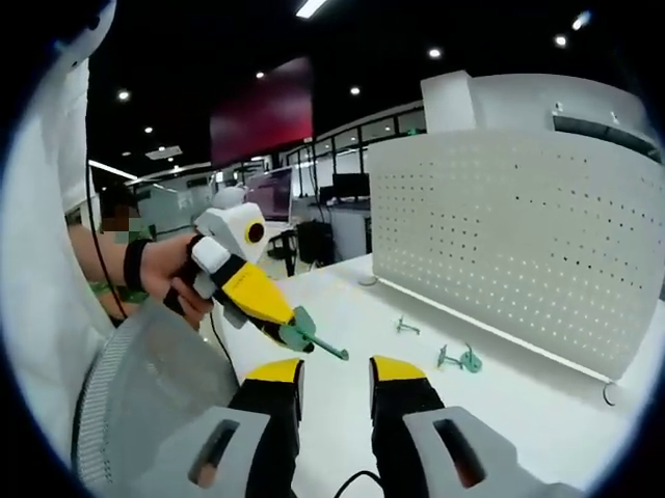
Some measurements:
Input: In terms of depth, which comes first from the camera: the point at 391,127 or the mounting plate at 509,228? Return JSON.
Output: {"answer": "mounting plate at 509,228"}
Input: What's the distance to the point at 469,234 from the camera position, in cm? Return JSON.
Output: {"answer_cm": 35.4}
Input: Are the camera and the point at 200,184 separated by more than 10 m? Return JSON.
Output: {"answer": false}
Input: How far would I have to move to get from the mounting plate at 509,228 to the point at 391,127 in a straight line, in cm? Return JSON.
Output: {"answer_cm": 415.8}
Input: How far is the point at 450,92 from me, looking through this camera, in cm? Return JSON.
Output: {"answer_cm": 185.3}
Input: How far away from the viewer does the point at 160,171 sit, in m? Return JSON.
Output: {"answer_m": 4.159}
